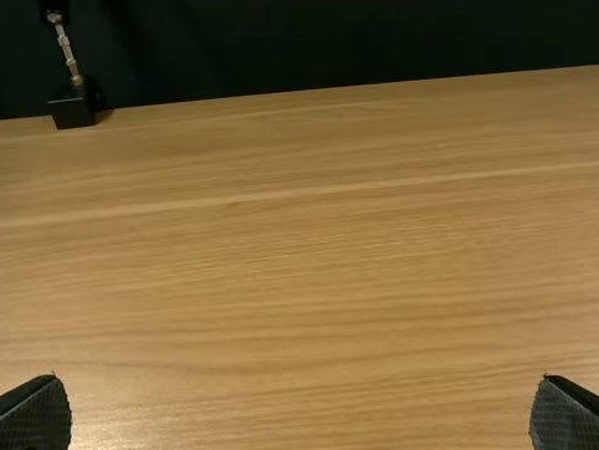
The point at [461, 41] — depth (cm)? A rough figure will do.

67 cm

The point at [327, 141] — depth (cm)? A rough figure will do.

49 cm

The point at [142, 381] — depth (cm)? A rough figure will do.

27 cm

